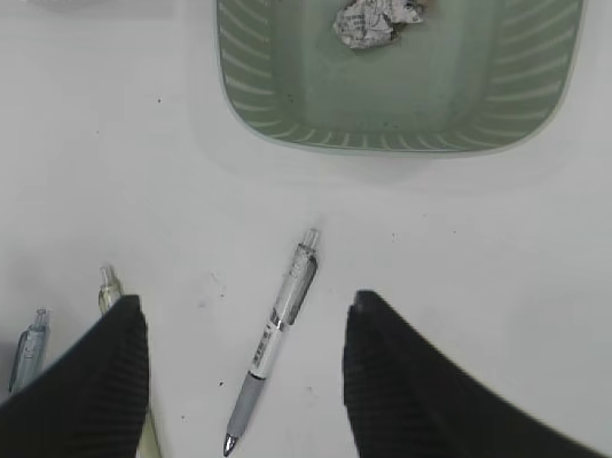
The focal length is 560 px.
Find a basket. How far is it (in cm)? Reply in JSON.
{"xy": [472, 78], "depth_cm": 31.4}
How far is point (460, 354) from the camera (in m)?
0.328
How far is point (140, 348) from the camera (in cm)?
10.8
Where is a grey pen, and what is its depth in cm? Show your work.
Location: (303, 270)
Opposite edges: (226, 456), (318, 231)
Size in the image = sqrt((318 - 226)**2 + (456 - 231)**2) = 243 px
Real size ~ 15.2 cm
Distance = focal length * real size / size in the image = 560 * 15.2 / 243 = 35.0 cm
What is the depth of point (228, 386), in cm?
35.5
